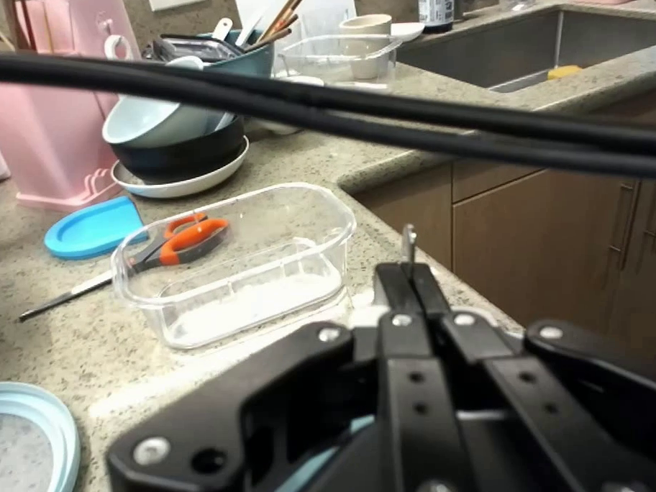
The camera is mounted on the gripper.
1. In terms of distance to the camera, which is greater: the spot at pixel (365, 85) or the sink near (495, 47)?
the sink near (495, 47)
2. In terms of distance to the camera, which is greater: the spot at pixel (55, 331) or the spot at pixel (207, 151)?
the spot at pixel (207, 151)
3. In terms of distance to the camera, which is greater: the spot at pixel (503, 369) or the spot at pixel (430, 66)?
the spot at pixel (430, 66)
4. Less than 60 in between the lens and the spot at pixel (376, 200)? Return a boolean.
true
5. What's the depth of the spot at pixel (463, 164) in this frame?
about 28.8 in
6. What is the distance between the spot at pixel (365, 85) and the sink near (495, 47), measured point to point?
about 20.3 in
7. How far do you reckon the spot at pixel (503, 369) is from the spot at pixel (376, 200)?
about 23.4 in
